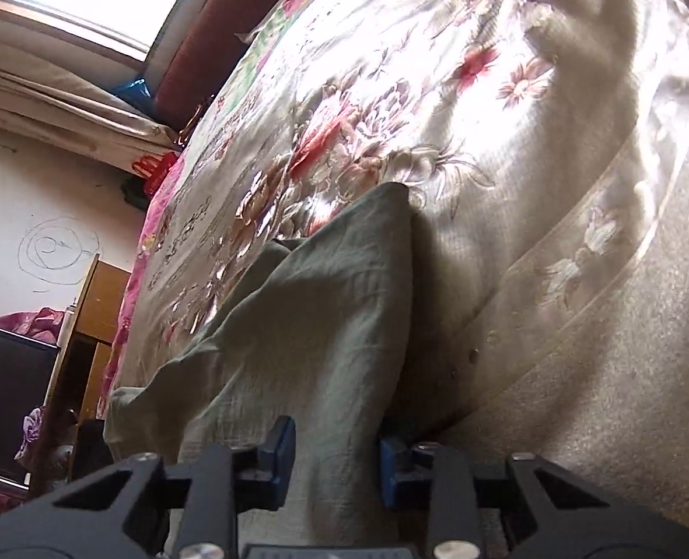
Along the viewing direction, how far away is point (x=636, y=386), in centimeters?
Around 9.0 cm.
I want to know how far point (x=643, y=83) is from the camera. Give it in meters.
About 0.119 m from the camera.
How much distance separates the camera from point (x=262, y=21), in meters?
Somewhere near 1.750 m.
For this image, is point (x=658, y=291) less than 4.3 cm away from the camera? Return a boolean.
false
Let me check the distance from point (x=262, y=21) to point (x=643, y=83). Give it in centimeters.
That's roughly 204.6 cm.
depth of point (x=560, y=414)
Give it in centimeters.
Point (x=560, y=414) sits about 11.1 cm away.
